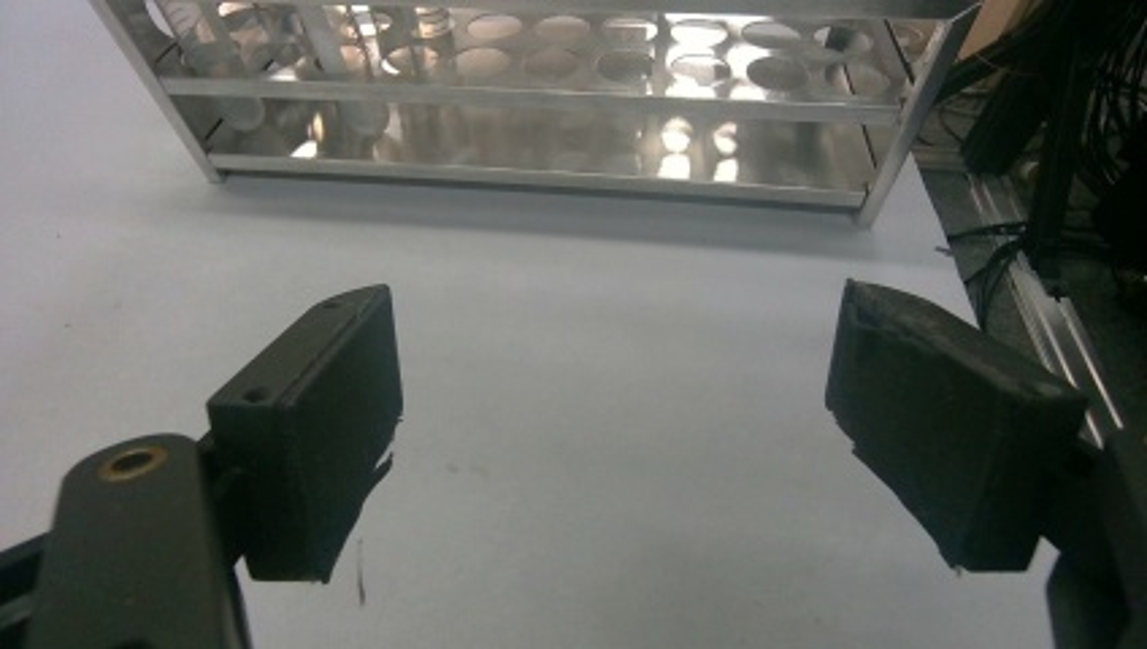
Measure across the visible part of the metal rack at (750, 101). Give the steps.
Real size ~ 24.0 cm
Opposite edges: (166, 112), (923, 112)
Apparent size = 923 - 166 = 757 px
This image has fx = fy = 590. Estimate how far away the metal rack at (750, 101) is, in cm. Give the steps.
Depth = focal length * real size / apparent size = 590 * 24.0 / 757 = 18.7 cm
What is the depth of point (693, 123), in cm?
19.9
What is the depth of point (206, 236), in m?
0.203
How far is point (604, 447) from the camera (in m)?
0.150
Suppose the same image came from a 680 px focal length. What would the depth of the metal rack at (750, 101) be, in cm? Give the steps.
Depth = focal length * real size / apparent size = 680 * 24.0 / 757 = 21.6 cm
